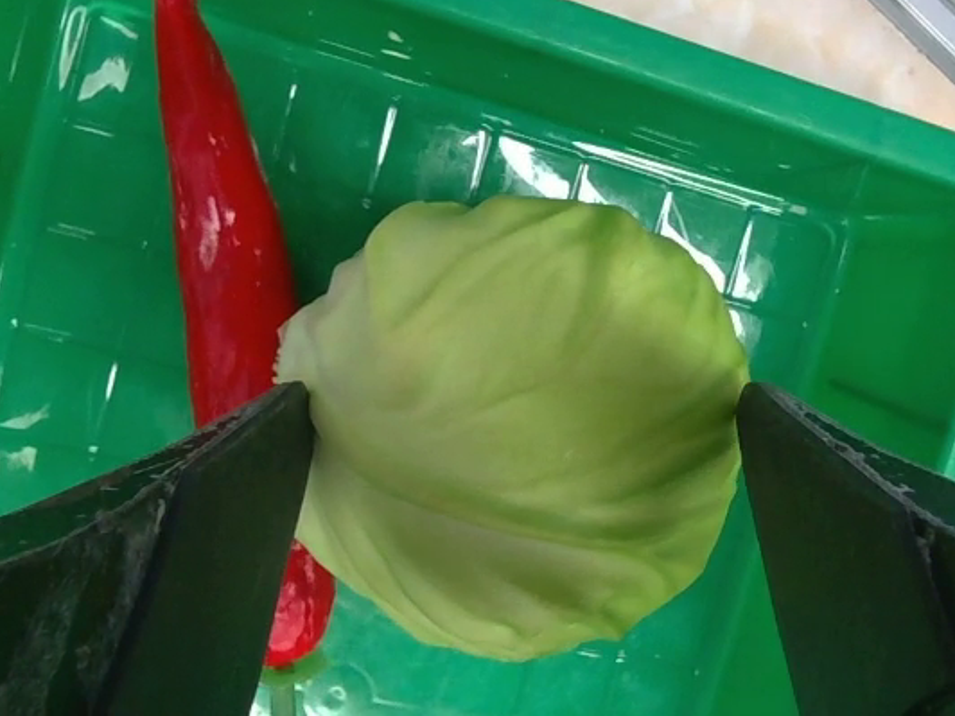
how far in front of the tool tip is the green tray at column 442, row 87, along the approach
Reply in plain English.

Approx. 9.2 centimetres.

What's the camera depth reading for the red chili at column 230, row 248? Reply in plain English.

It's roughly 17.3 centimetres from the lens.

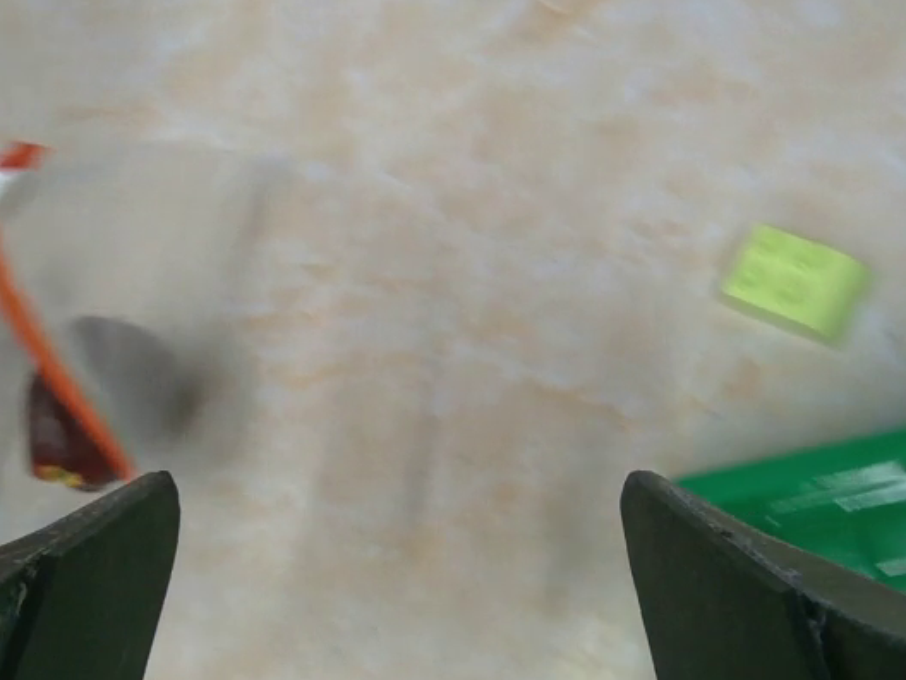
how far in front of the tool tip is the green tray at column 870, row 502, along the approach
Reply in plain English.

Approx. 6.6 centimetres.

